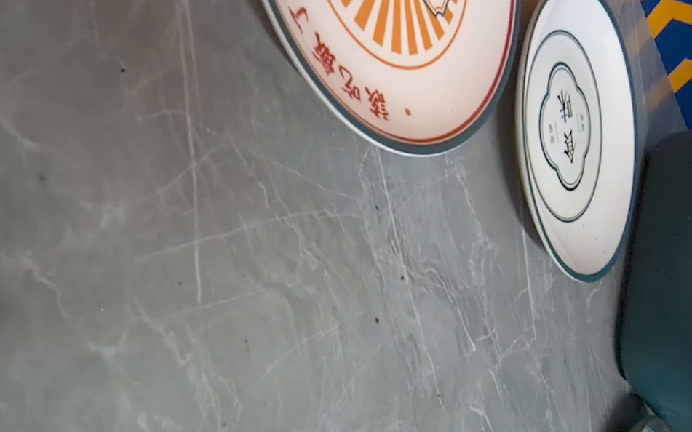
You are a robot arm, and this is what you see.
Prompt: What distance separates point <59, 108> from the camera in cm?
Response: 12.6 cm.

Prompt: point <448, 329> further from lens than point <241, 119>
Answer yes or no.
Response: Yes.

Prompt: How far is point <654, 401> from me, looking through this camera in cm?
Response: 41.3 cm.

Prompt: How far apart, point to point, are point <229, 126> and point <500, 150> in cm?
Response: 18.5 cm.

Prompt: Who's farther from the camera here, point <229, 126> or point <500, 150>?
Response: Point <500, 150>.

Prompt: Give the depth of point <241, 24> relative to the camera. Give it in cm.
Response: 16.9 cm.

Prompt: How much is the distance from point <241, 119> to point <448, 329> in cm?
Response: 15.2 cm.

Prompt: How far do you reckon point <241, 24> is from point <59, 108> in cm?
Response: 7.0 cm.

